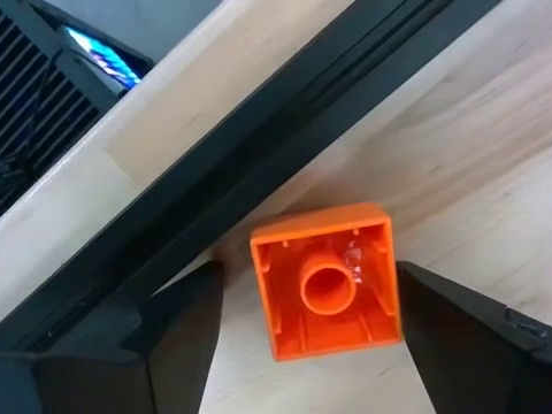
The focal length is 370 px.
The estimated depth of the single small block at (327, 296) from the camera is nine centimetres.
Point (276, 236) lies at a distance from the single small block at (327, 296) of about two centimetres.
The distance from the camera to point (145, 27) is seventy-eight centimetres.
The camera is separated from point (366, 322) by nine centimetres.
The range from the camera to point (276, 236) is eight centimetres.
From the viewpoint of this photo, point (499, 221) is ten centimetres away.
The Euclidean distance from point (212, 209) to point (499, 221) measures eight centimetres.
